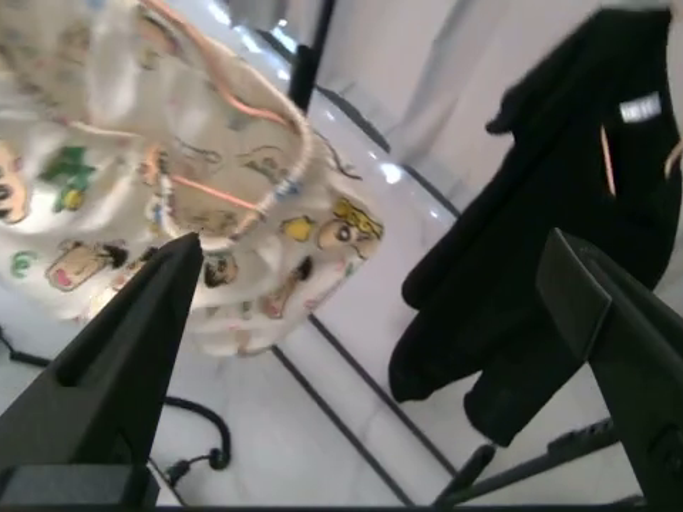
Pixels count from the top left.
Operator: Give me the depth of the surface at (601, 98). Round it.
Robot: about 46 centimeters
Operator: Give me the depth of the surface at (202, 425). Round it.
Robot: about 106 centimeters
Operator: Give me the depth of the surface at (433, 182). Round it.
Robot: about 169 centimeters
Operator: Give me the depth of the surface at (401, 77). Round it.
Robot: about 162 centimeters
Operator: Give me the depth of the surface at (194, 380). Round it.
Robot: about 111 centimeters
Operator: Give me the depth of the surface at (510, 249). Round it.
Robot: about 54 centimeters
